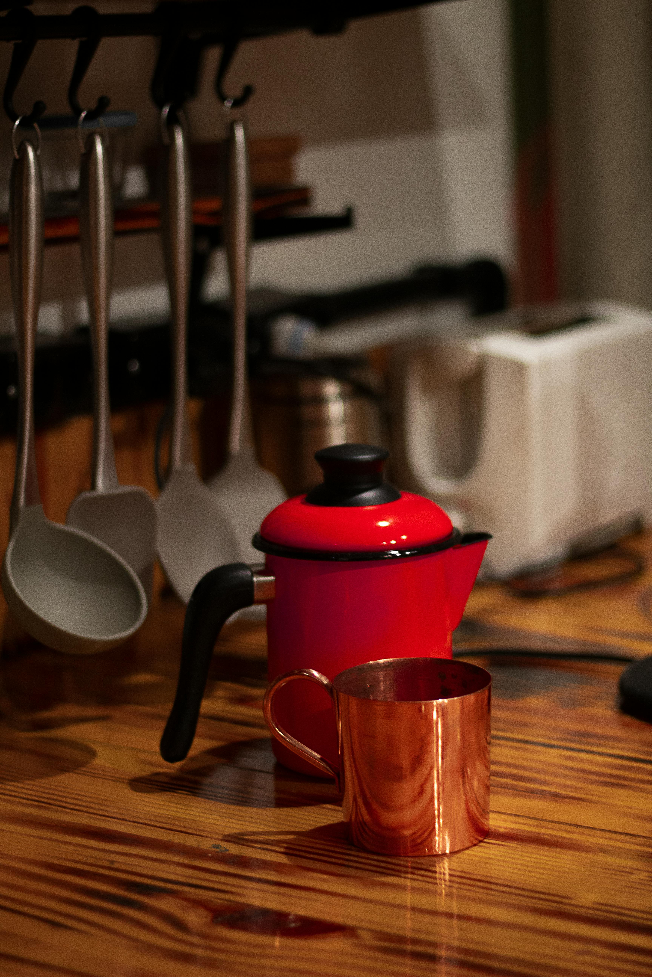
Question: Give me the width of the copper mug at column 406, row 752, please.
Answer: 10 cm.

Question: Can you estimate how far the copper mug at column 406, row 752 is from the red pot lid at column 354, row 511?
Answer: 15 cm.

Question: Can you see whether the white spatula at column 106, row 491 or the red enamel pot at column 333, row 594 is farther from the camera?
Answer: The white spatula.

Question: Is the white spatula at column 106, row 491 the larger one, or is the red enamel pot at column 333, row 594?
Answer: The white spatula.

